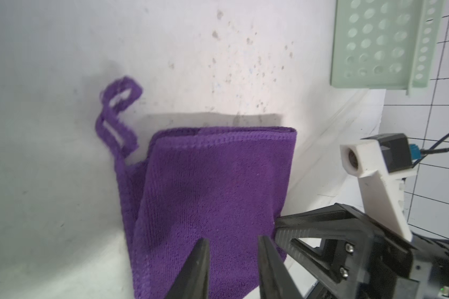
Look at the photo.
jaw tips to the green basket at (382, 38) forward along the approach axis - 16.0 cm
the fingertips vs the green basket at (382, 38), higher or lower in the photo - Lower
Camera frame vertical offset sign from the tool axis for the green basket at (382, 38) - Up
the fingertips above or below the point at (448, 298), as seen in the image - Above
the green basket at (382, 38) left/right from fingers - 17.3 cm to the right
